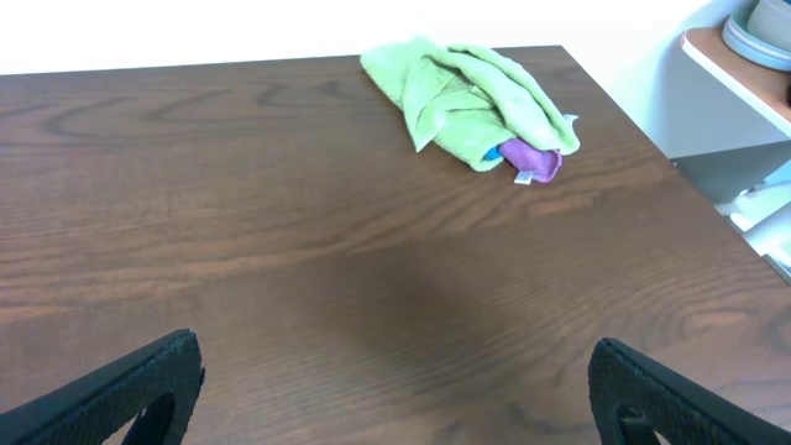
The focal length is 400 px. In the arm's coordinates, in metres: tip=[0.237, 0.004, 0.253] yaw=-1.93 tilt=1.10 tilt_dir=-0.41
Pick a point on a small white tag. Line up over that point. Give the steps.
Small white tag: pixel (523, 178)
Where the gripper would land: below the picture
Error right in the picture ≈ 0.184 m
Error up in the picture ≈ 0.319 m
Picture right, in the arm's axes = (cos(yaw), sin(yaw)) = (cos(-1.93), sin(-1.93)) = (-0.352, -0.936)
Picture up, in the arm's axes = (-sin(yaw), cos(yaw)) = (0.936, -0.352)
Move = error right × picture right + error up × picture up = 0.184 × (-0.352, -0.936) + 0.319 × (0.936, -0.352) = (0.234, -0.285) m
New position = tip + move = (0.237, 0.004) + (0.234, -0.285) = (0.471, -0.281) m
Distance to move = √(0.234² + (-0.285)²) = 0.369 m
Lined up already (within 0.02 m)? 0.369 ≥ 0.02, so no
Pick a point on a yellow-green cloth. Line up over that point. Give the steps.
Yellow-green cloth: pixel (467, 97)
Where the gripper would land: below the picture
Error right in the picture ≈ 0.108 m
Error up in the picture ≈ 0.395 m
Picture right, in the arm's axes = (cos(yaw), sin(yaw)) = (cos(-1.93), sin(-1.93)) = (-0.352, -0.936)
Picture up, in the arm's axes = (-sin(yaw), cos(yaw)) = (0.936, -0.352)
Move = error right × picture right + error up × picture up = 0.108 × (-0.352, -0.936) + 0.395 × (0.936, -0.352) = (0.332, -0.240) m
New position = tip + move = (0.237, 0.004) + (0.332, -0.240) = (0.569, -0.236) m
Distance to move = √(0.332² + (-0.240)²) = 0.410 m
Lined up already (within 0.02 m)? 0.410 ≥ 0.02, so no
